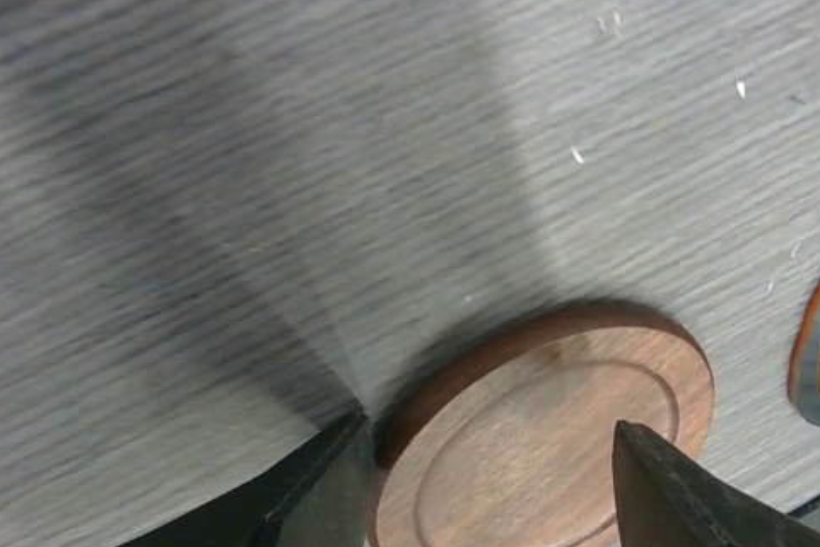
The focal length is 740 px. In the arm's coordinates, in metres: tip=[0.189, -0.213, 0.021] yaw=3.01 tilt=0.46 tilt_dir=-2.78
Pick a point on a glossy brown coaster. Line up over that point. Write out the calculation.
Glossy brown coaster: at (494, 506)
Where the gripper would land: (477, 412)
Offset right in the image ~ 0.003 m
Offset up in the image ~ -0.033 m
Image right, in the arm's axes = (cos(yaw), sin(yaw)) = (cos(3.01), sin(3.01)) = (-0.991, 0.131)
Image up, in the arm's axes = (-sin(yaw), cos(yaw)) = (-0.131, -0.991)
Move = offset right * image right + offset up * image up = 0.003 * (-0.991, 0.131) + (-0.033) * (-0.131, -0.991) = (0.001, 0.033) m
New position = tip + move = (0.189, -0.213) + (0.001, 0.033) = (0.190, -0.180) m
Distance to move = sqrt(0.001**2 + 0.033**2) = 0.033 m
Lined up before moving (within 0.02 m)? 0.033 >= 0.02, so no
